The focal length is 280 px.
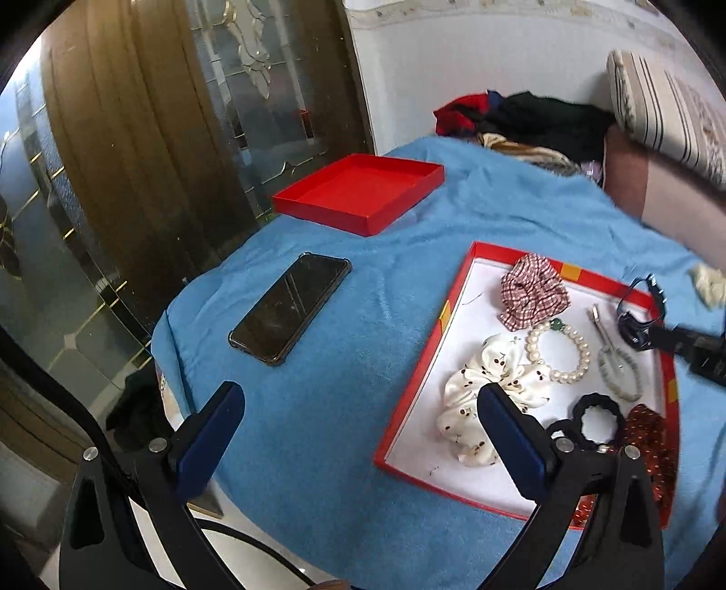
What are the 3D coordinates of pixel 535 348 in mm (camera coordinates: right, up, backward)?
(154, -39, -210)

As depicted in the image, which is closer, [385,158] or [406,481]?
[406,481]

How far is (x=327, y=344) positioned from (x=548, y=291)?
0.733ft

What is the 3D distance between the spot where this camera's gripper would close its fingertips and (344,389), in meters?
0.11

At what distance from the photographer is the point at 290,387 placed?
9.41 inches

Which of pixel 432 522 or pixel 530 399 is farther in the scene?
pixel 530 399

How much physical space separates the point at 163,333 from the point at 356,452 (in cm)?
31.5

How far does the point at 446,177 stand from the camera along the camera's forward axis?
0.48 meters

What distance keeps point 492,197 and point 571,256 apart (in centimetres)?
18.4

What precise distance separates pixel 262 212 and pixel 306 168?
0.22 meters

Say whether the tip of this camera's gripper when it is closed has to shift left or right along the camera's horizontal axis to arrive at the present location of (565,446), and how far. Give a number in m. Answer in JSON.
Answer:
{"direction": "right", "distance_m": 0.061}

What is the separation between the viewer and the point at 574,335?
21.0cm

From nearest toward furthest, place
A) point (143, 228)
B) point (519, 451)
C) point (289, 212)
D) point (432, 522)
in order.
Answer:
point (519, 451) < point (432, 522) < point (289, 212) < point (143, 228)

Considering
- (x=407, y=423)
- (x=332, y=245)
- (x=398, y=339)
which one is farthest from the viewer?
(x=332, y=245)

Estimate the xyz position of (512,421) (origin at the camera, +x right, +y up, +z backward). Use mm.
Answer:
(50, -39, -76)

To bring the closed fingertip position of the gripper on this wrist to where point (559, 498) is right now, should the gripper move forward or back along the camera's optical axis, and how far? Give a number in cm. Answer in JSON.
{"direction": "back", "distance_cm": 8.9}

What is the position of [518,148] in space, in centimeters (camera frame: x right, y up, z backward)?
(36.7, 36.2, -49.6)

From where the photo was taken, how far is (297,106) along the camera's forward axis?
0.72 meters

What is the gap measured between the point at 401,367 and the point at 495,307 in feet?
0.38

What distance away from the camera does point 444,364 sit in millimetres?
224

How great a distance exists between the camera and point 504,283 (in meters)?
0.24

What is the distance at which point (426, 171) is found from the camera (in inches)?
19.19

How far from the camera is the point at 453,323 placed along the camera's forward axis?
0.831 ft

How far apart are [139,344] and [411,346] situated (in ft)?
2.56

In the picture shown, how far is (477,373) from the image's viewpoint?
18.4 centimetres

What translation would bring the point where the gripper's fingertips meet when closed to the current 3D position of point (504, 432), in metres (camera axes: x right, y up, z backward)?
(0.050, -0.009, 0.051)

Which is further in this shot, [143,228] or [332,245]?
[143,228]
